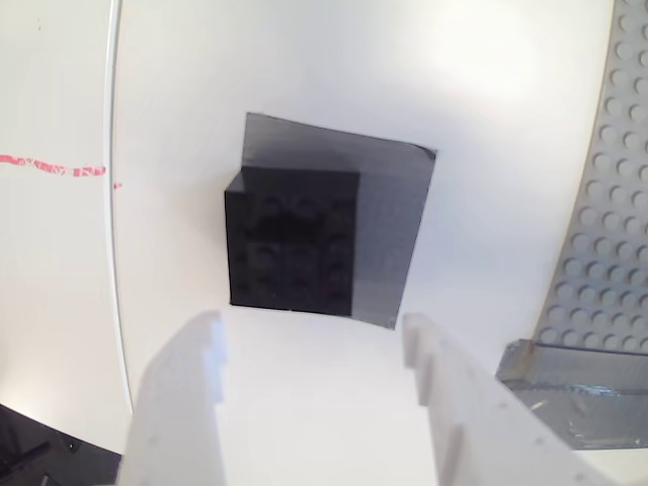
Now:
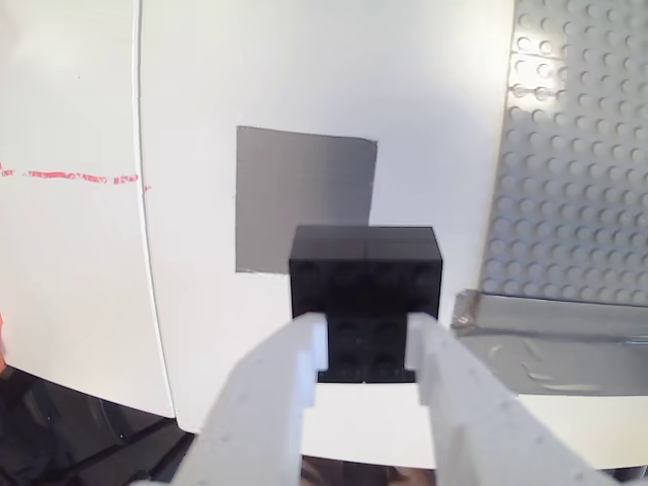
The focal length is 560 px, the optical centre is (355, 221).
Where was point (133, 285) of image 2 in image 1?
[93, 305]
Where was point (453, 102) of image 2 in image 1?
[539, 110]
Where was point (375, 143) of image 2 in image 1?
[433, 152]
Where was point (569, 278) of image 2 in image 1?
[633, 330]
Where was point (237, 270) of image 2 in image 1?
[229, 300]
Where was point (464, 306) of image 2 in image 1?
[514, 358]
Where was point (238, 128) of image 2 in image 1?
[249, 115]
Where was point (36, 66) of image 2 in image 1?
out of view
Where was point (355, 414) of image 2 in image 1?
[361, 469]
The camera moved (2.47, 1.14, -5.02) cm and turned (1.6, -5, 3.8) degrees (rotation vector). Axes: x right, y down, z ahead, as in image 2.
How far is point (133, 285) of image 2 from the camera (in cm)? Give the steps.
Same point in image 1: (93, 305)
Lens distortion: too large to triangulate
Depth by eye ≈ 22.8 cm
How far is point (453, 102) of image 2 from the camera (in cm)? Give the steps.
Same point in image 1: (539, 110)
Lens distortion: too large to triangulate
Depth by eye ≈ 18.1 cm
